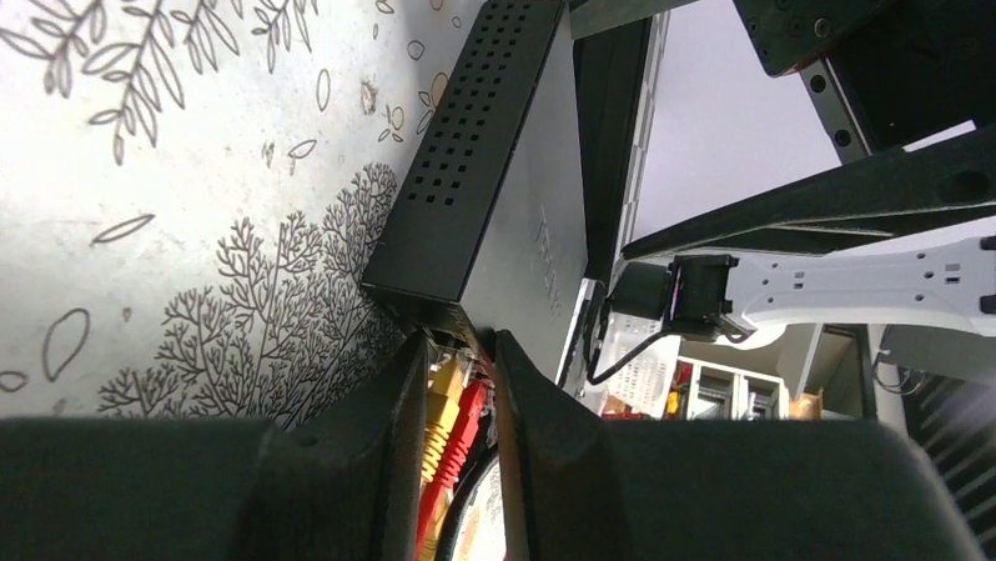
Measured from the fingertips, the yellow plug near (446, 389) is 15 millimetres away.
